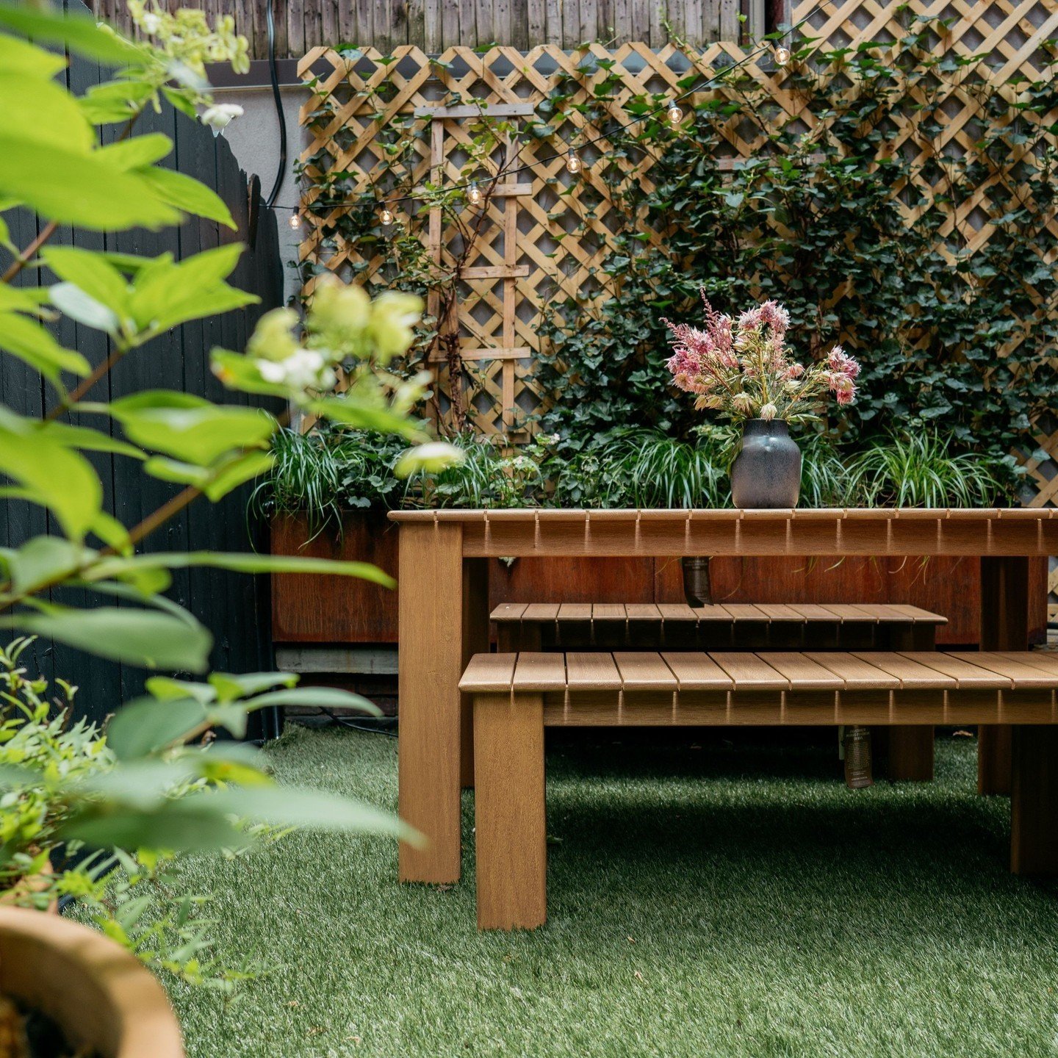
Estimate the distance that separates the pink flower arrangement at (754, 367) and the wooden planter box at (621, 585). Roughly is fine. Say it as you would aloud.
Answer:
One hundred eight centimetres
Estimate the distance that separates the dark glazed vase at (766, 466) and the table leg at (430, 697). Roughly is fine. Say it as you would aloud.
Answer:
Eighty-eight centimetres
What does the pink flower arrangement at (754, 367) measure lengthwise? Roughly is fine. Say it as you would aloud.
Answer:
Forty-two centimetres
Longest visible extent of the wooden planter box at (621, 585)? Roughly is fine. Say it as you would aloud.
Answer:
Two hundred twenty-nine centimetres
